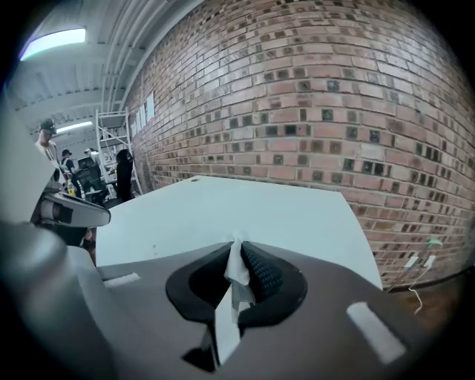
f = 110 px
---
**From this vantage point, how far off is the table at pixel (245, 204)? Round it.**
0.34 m

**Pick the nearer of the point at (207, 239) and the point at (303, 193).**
the point at (207, 239)

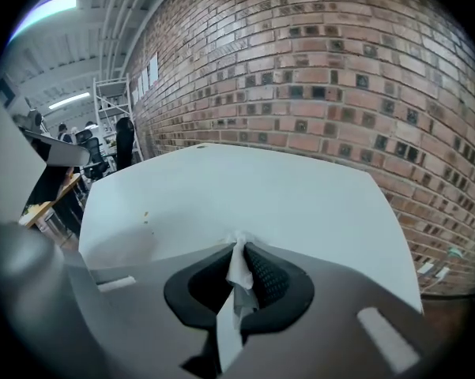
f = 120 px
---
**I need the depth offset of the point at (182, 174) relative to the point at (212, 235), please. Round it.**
0.16 m

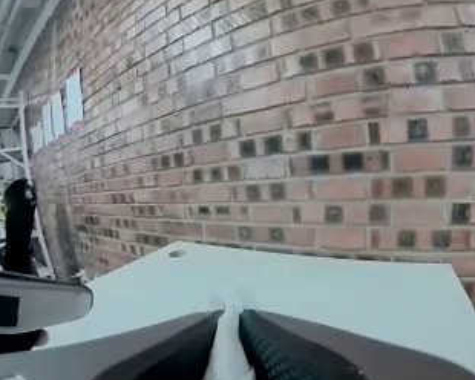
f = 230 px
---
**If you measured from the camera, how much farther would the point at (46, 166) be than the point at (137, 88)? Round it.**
0.71 m

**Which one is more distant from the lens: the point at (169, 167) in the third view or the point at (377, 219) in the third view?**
the point at (169, 167) in the third view

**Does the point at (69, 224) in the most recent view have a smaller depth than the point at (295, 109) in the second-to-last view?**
no

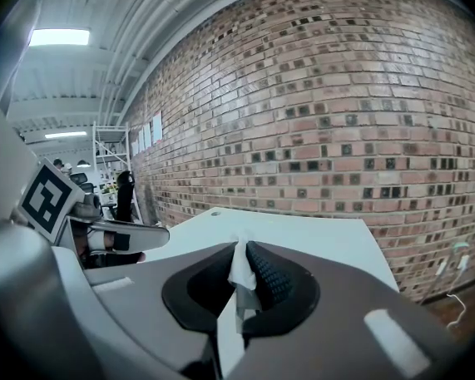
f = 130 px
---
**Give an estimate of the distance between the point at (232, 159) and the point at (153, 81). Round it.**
1.55 m

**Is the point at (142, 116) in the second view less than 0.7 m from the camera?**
no

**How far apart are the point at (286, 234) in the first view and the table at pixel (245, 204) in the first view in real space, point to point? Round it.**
0.16 m

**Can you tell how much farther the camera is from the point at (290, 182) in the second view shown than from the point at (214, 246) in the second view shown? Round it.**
0.11 m

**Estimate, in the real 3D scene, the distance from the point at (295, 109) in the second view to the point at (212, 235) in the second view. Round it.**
0.46 m

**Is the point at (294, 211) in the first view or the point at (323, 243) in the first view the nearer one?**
the point at (323, 243) in the first view

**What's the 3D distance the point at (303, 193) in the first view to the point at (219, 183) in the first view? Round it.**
0.37 m

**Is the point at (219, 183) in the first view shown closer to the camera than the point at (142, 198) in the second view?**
no

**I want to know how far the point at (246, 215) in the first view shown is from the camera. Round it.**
0.28 m

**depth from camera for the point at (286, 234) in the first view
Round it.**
0.21 m

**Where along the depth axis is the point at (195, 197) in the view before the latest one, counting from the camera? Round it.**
0.74 m

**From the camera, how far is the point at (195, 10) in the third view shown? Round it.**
0.62 m

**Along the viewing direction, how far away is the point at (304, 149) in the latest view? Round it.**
0.47 m

